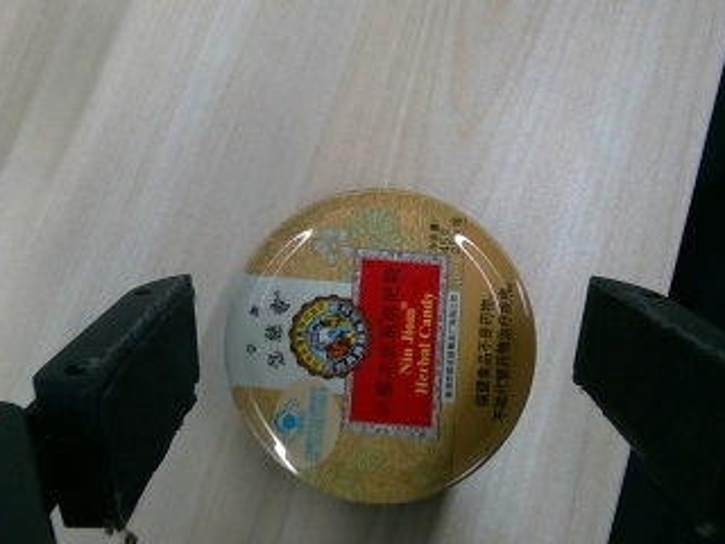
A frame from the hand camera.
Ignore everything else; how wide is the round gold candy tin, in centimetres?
6.8 cm
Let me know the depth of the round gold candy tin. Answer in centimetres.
11.0 cm
